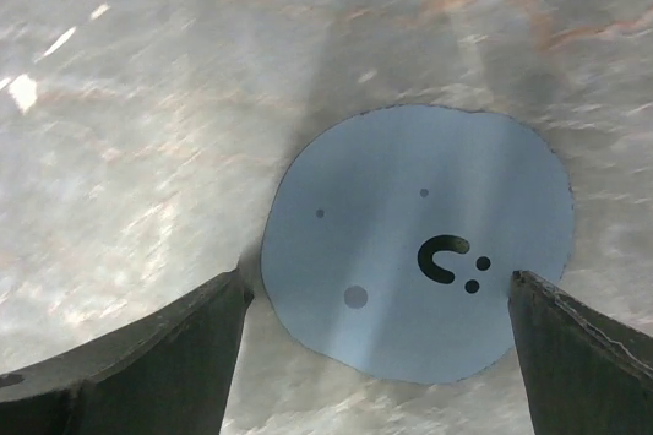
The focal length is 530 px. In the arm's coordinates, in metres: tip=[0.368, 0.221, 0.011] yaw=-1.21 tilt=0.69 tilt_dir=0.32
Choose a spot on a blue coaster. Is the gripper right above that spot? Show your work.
Blue coaster: pixel (423, 202)
Going straight down, the gripper lands at: (373, 276)
Offset right in the image ≈ 0.014 m
Offset up in the image ≈ 0.021 m
Image right, in the arm's axes = (cos(yaw), sin(yaw)) = (cos(-1.21), sin(-1.21)) = (0.353, -0.936)
Image up, in the arm's axes = (-sin(yaw), cos(yaw)) = (0.936, 0.353)
Move = offset right * image right + offset up * image up = 0.014 * (0.353, -0.936) + 0.021 * (0.936, 0.353) = (0.025, -0.006) m
Goal = tip + move = (0.368, 0.221) + (0.025, -0.006) = (0.393, 0.215) m
Distance to move = sqrt(0.025^2 + (-0.006)^2) = 0.026 m
Lined up (within 0.02 m)? 0.026 >= 0.02, so no
